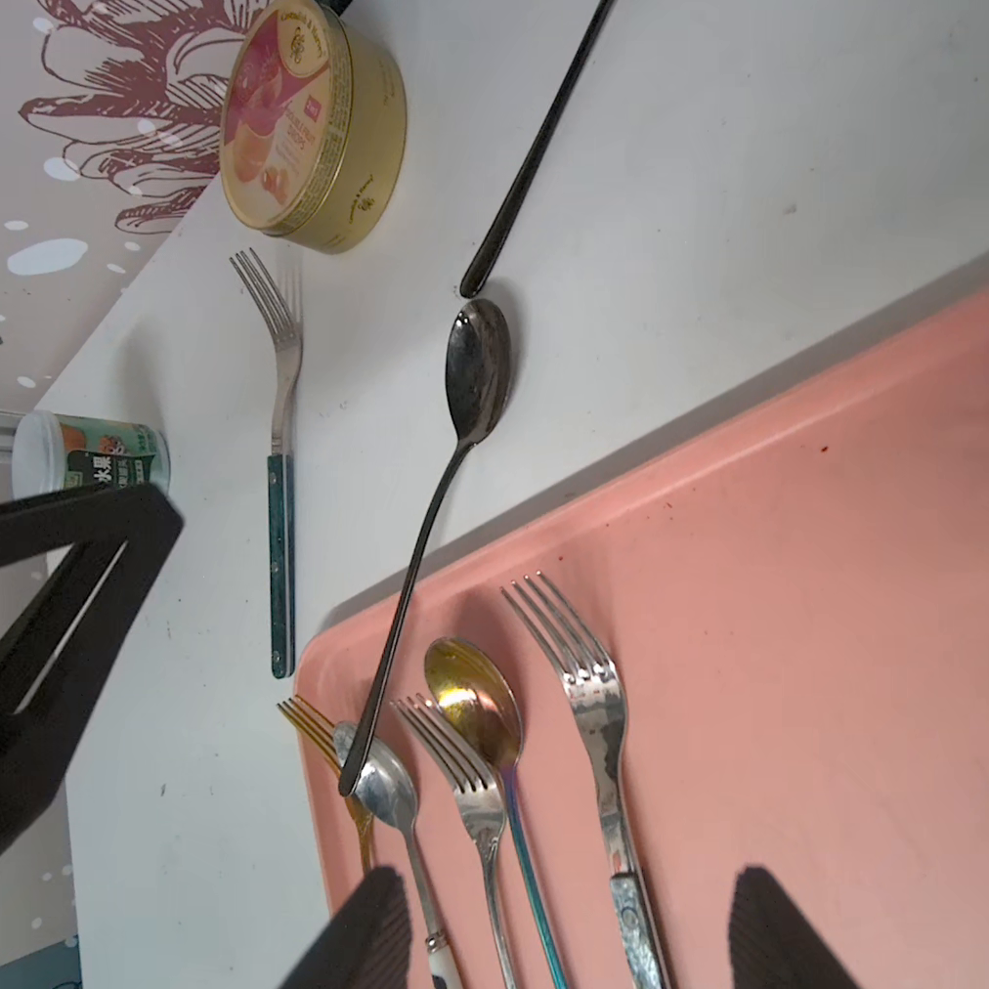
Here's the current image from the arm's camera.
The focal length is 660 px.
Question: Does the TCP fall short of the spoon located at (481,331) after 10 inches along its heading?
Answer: nope

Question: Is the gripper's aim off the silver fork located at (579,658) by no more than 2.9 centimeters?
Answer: nope

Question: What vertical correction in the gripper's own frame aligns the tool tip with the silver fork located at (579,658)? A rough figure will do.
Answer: Go 7 centimeters down.

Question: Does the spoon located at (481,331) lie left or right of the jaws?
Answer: Left, no doubt.

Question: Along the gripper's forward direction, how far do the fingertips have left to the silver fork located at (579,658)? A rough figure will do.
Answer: Close to 14 centimeters.

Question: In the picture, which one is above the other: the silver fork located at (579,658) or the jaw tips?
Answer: The silver fork located at (579,658) appears above the jaw tips in the picture.

